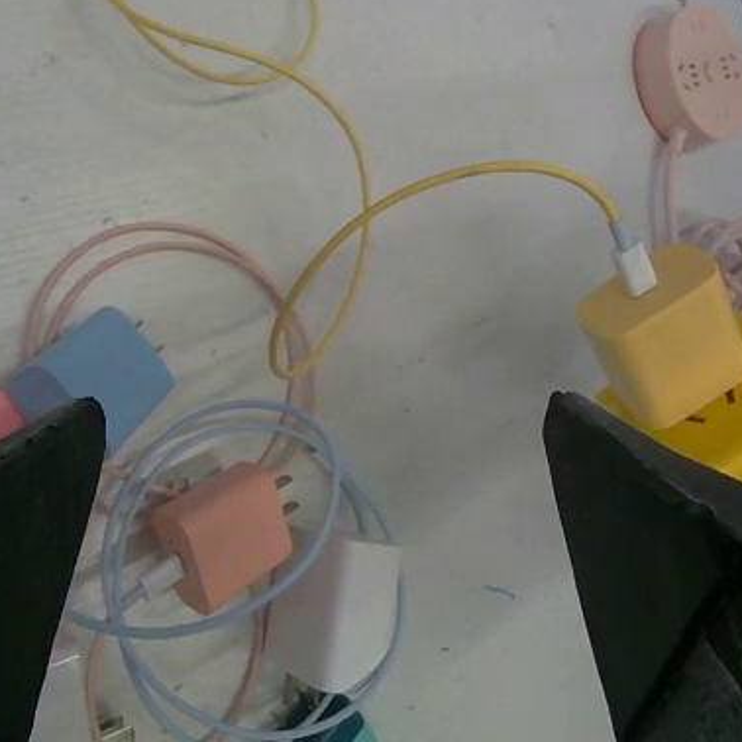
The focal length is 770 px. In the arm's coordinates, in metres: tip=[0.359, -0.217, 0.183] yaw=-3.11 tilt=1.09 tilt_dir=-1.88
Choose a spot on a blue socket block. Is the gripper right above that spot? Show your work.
Blue socket block: at (105, 360)
Where the gripper would land: (112, 398)
Error right in the image ≈ -0.004 m
Error up in the image ≈ 0.013 m
Image right, in the arm's axes = (cos(yaw), sin(yaw)) = (cos(-3.11), sin(-3.11)) = (-1.000, -0.032)
Image up, in the arm's axes = (-sin(yaw), cos(yaw)) = (0.032, -1.000)
Move = error right × image right + error up × image up = -0.004 × (-1.000, -0.032) + 0.013 × (0.032, -1.000) = (0.004, -0.013) m
Goal = tip + move = (0.359, -0.217) + (0.004, -0.013) = (0.363, -0.230) m
Length of the move = √(0.004² + (-0.013)²) = 0.014 m
Lined up (within 0.02 m)? 0.014 < 0.02, so yes
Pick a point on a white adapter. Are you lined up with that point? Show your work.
White adapter: at (330, 625)
Where the gripper would land: (112, 398)
Error right in the image ≈ 0.080 m
Error up in the image ≈ -0.086 m
Image right, in the arm's axes = (cos(yaw), sin(yaw)) = (cos(-3.11), sin(-3.11)) = (-1.000, -0.032)
Image up, in the arm's axes = (-sin(yaw), cos(yaw)) = (0.032, -1.000)
Move = error right × image right + error up × image up = 0.080 × (-1.000, -0.032) + (-0.086) × (0.032, -1.000) = (-0.083, 0.083) m
Goal = tip + move = (0.359, -0.217) + (-0.083, 0.083) = (0.276, -0.134) m
Length of the move = √((-0.083)² + 0.083²) = 0.117 m
Lined up (within 0.02 m)? 0.117 ≥ 0.02, so no
